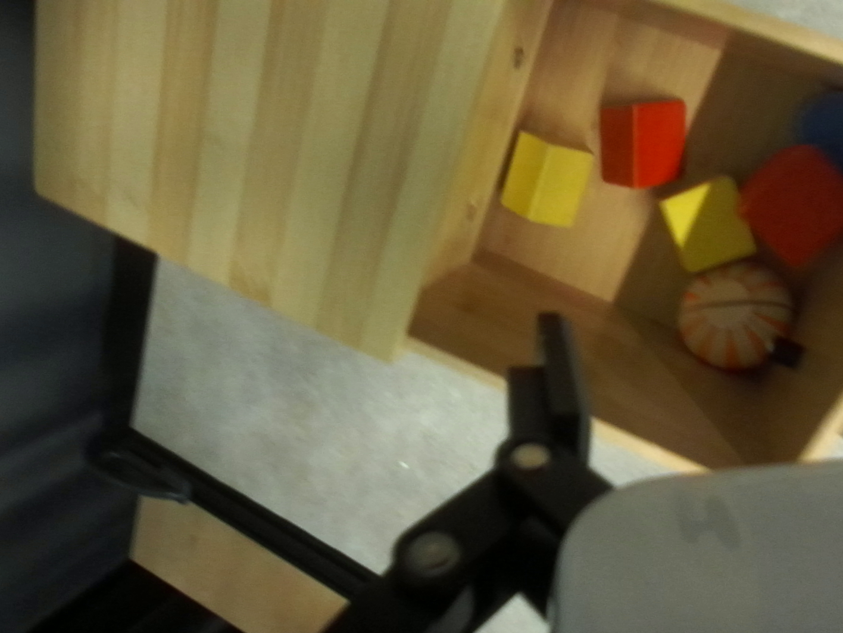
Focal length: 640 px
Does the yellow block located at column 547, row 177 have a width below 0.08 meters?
yes
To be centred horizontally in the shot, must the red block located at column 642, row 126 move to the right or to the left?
left
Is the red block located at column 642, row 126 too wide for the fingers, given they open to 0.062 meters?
no
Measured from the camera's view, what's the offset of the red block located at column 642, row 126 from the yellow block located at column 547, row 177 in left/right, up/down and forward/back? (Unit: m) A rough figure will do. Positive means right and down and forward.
[+0.05, -0.02, -0.02]
